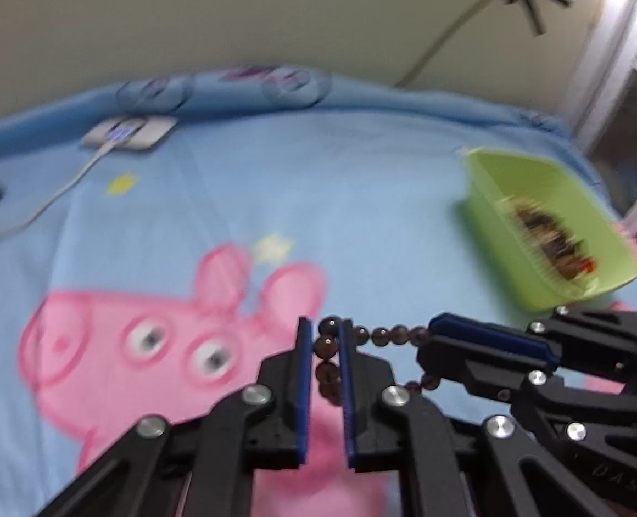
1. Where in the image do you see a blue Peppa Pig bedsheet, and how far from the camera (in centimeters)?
<219, 212>, 26 centimetres
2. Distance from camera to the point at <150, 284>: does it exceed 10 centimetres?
yep
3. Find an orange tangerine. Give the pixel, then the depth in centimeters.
I don't see any orange tangerine in this image.
